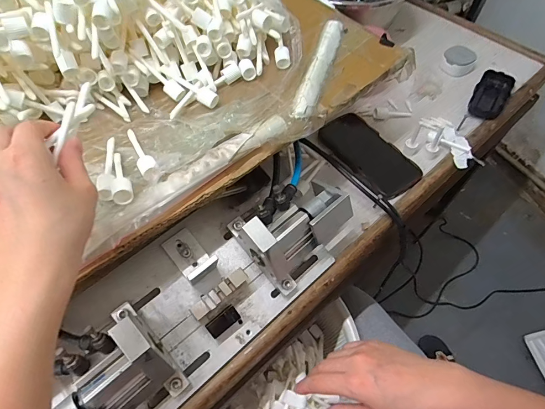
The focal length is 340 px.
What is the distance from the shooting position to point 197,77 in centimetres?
42.4

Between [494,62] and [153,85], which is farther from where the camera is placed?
[494,62]

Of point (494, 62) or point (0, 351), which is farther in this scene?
point (494, 62)

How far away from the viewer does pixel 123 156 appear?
372 millimetres

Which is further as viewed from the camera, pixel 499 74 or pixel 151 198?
pixel 499 74

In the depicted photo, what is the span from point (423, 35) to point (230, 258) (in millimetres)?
639

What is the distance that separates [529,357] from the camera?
3.410 ft

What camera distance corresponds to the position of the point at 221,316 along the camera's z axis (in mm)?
379

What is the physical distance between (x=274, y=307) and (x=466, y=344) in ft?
3.041

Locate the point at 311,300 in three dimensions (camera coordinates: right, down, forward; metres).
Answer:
(0.049, 0.121, 0.428)

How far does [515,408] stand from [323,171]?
0.362m

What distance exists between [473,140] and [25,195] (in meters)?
0.610

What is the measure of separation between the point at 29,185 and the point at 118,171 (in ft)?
0.459

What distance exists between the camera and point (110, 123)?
0.402m

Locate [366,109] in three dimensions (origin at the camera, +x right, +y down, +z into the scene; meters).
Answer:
(0.168, -0.169, 0.609)

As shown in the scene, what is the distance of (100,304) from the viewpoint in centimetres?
38.0

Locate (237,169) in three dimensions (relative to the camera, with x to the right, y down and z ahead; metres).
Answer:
(-0.037, -0.037, 0.365)

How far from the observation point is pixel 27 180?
0.213 metres

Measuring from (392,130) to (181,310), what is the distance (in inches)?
17.92

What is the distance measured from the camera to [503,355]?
1.035m

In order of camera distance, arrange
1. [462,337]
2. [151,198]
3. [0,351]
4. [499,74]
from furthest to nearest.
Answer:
[462,337] → [499,74] → [151,198] → [0,351]

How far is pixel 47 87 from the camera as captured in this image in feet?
1.356

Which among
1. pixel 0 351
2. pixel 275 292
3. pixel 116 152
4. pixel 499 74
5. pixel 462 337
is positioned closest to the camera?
pixel 0 351
